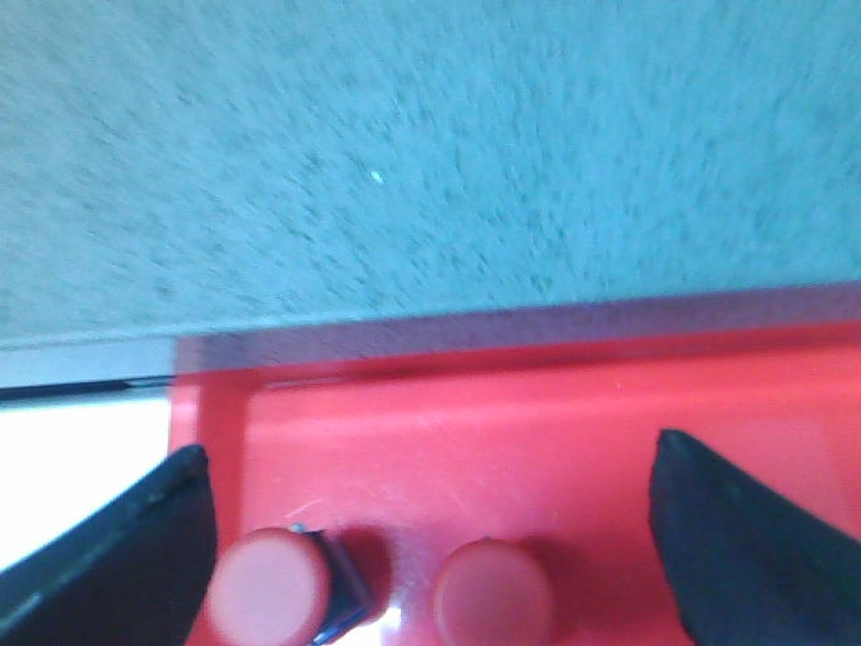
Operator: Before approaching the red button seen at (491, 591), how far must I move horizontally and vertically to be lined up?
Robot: Right: 0.6 in, down: 2.9 in
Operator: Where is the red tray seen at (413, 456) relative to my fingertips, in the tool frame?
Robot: Left: 0.4 in, down: 3.5 in, forward: 5.7 in
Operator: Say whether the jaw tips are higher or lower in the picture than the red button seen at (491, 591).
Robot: Higher
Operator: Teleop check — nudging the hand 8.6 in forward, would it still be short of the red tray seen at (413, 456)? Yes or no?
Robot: No
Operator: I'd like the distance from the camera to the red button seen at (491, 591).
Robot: ~7.6 in
